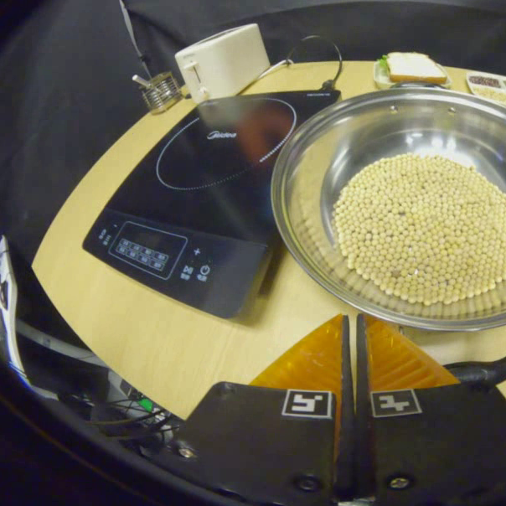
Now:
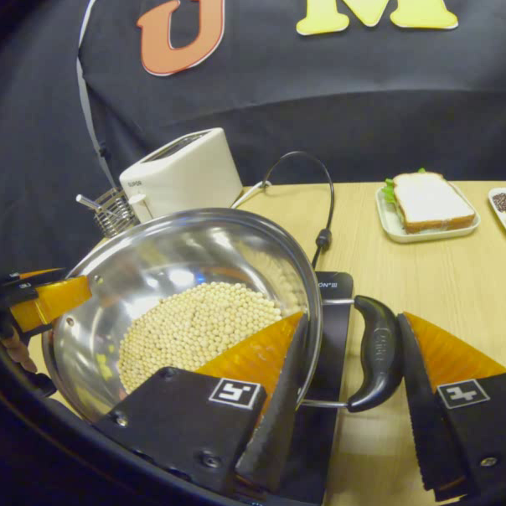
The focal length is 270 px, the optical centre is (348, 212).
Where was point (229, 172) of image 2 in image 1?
[260, 53]
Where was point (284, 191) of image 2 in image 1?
[302, 66]
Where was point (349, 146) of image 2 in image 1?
[360, 40]
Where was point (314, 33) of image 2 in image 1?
out of view
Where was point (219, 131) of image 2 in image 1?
[254, 26]
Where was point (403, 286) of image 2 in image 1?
hidden
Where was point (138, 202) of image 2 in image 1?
[189, 68]
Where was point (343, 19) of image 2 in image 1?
out of view
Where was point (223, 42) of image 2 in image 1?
out of view
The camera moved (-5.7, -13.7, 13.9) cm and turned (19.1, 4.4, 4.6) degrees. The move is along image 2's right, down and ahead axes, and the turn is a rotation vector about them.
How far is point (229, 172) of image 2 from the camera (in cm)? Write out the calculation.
Match in image 1: (260, 53)
Lens distortion: too large to triangulate
Depth by eye ~ 49.6 cm
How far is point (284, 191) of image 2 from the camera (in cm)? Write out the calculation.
Match in image 1: (302, 66)
Lens distortion: too large to triangulate
Depth by eye ~ 53.3 cm
